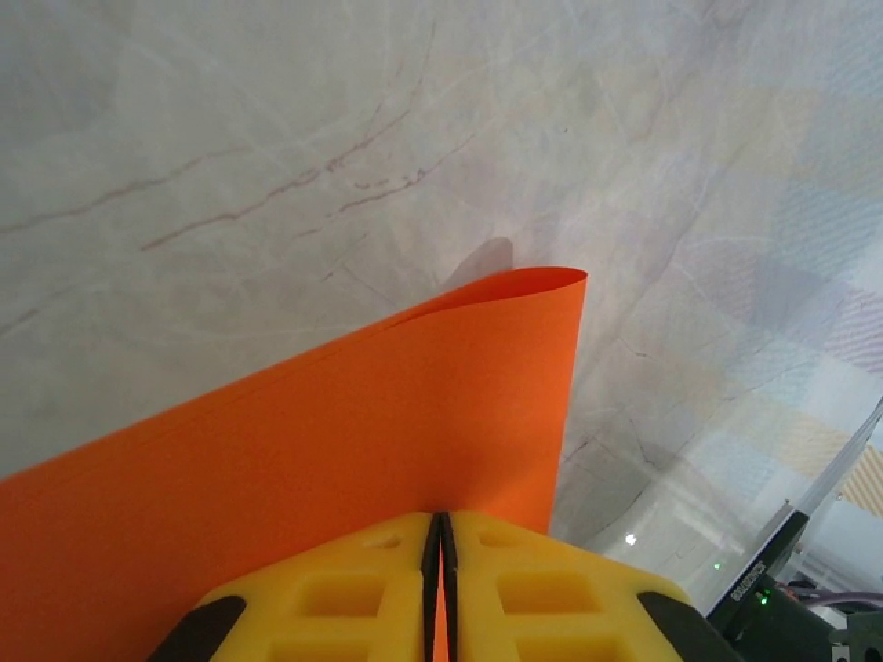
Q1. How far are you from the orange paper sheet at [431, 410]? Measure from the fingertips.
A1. 2.9 cm.

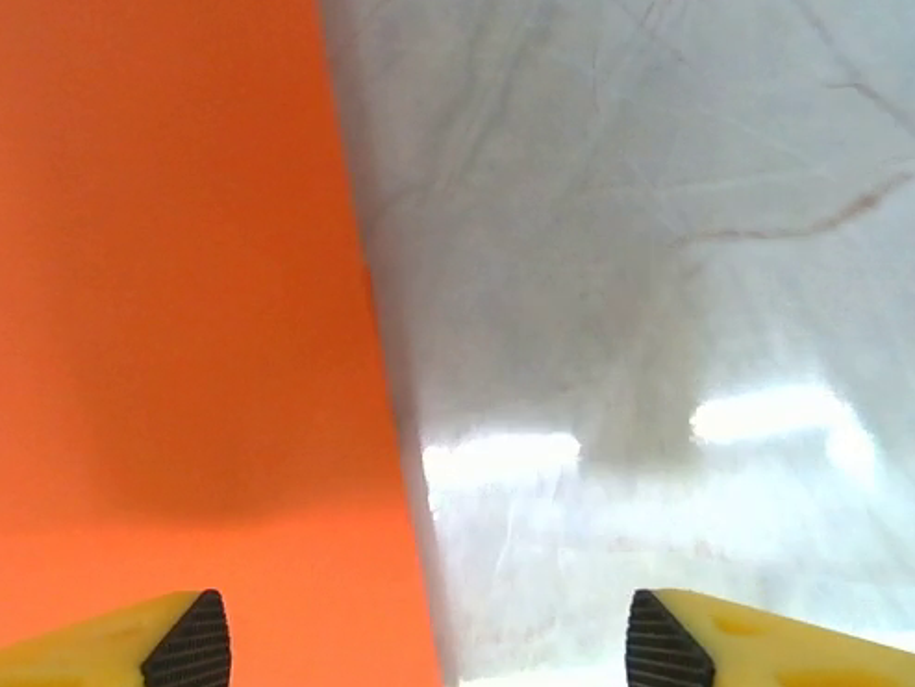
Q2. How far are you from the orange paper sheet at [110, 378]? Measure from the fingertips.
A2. 6.2 cm.

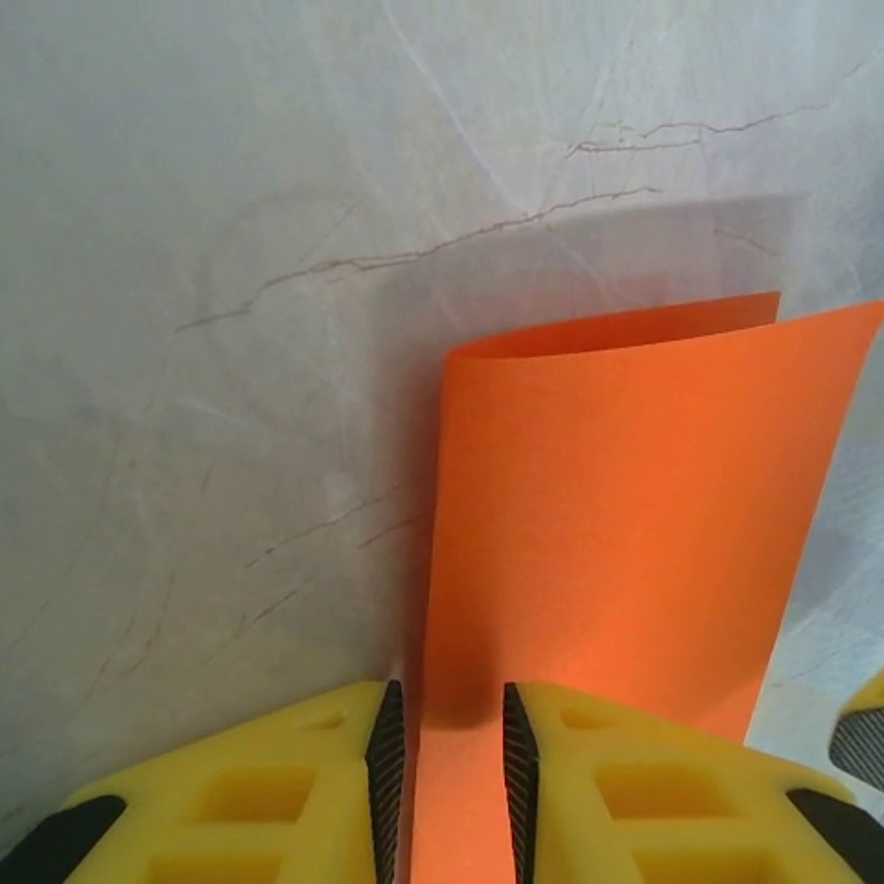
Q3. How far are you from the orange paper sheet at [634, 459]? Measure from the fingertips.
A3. 4.4 cm.

